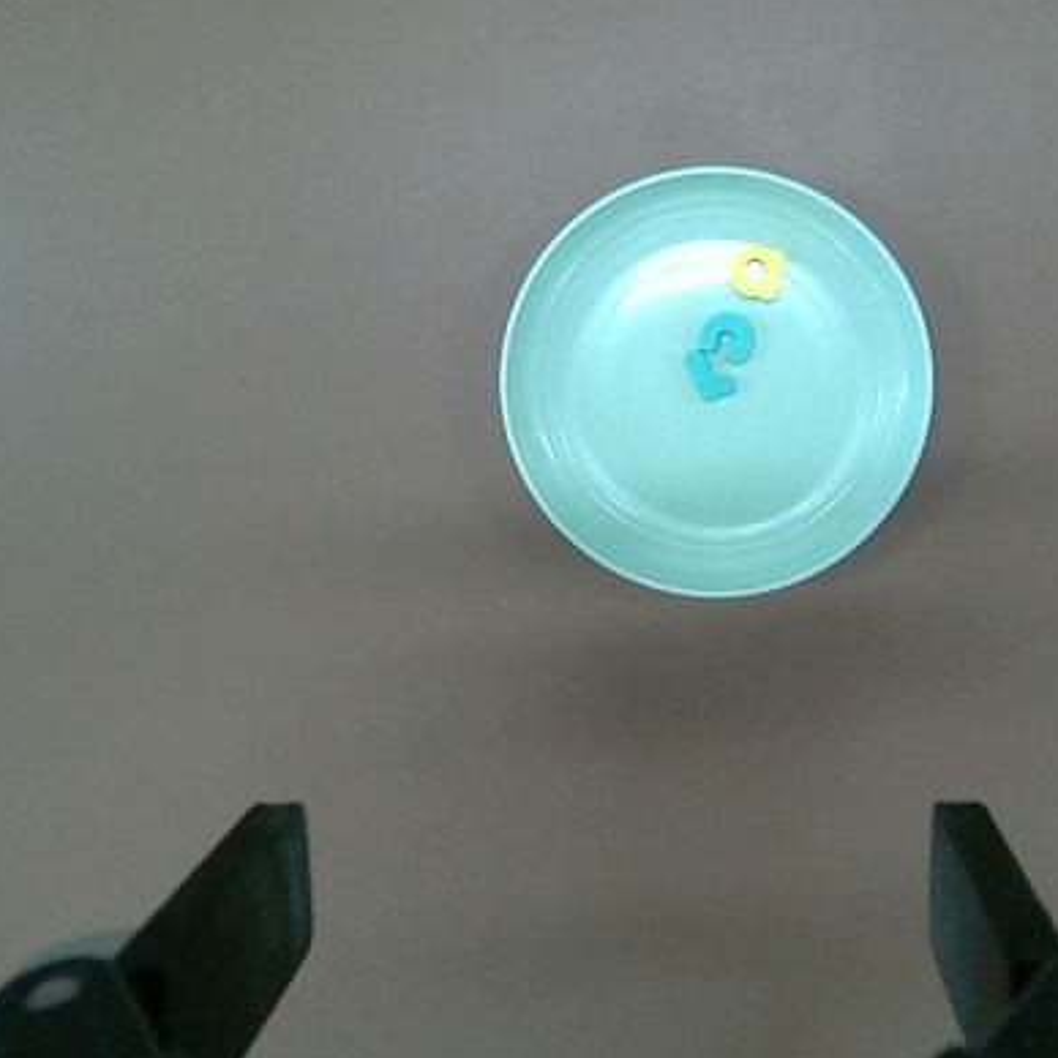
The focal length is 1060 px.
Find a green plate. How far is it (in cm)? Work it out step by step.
Pixel: (715, 361)
Opposite edges: (524, 478), (907, 287)
Size in pixels = √((907 − 524)² + (478 − 287)²) = 428 px
Real size ≈ 19.7 cm
Distance from the camera = focal length × real size / size in pixels = 1060 × 19.7 / 428 = 48.8 cm
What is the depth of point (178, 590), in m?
0.532
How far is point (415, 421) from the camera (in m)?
0.517
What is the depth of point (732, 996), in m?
0.546
